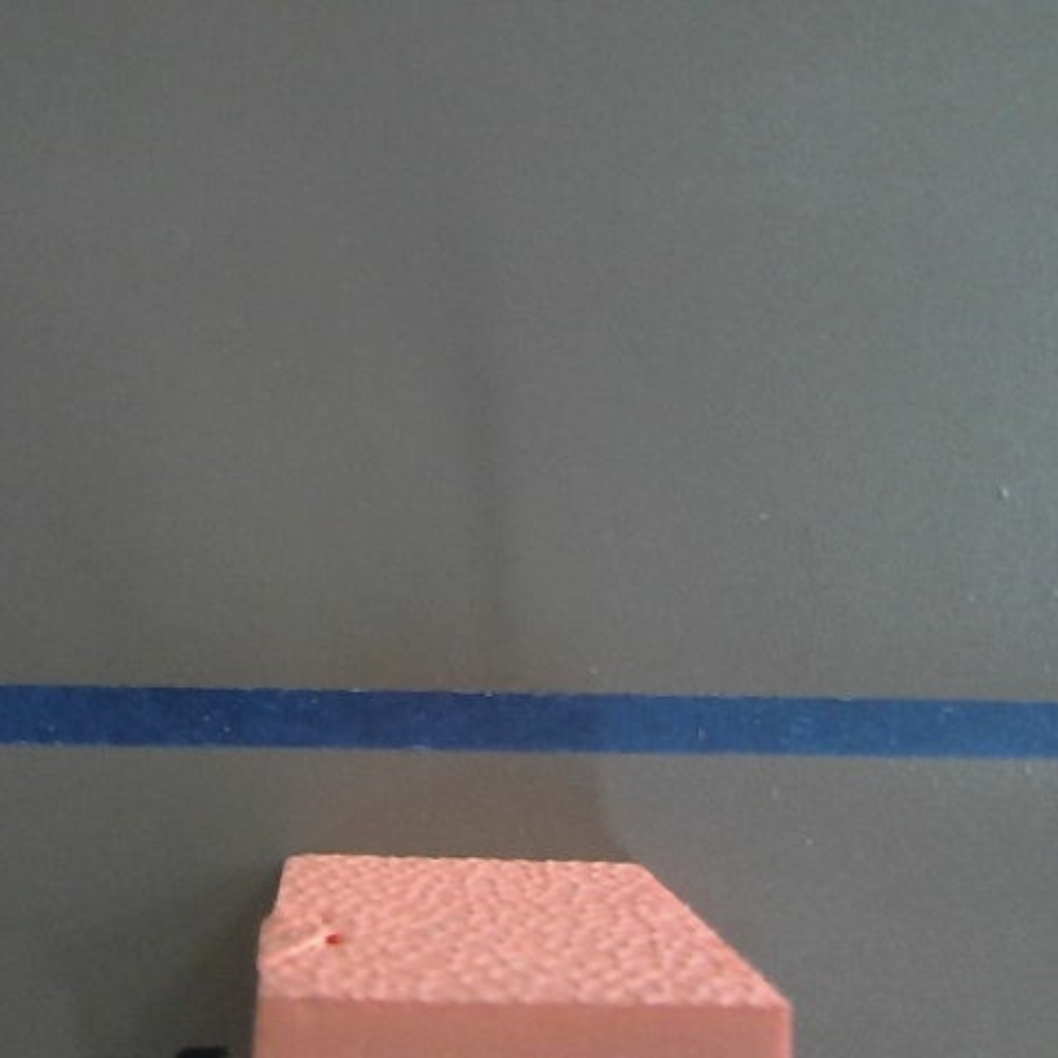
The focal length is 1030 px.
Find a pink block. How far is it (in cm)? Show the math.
Position in the image: (395, 957)
Edges: (258, 956), (739, 956)
Size in pixels = 739 − 258 = 481 px
Real size ≈ 6.1 cm
Distance from the camera = focal length × real size / size in pixels = 1030 × 6.1 / 481 = 13.1 cm
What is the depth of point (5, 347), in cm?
17.4
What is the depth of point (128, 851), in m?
0.17
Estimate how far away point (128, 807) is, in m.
0.17
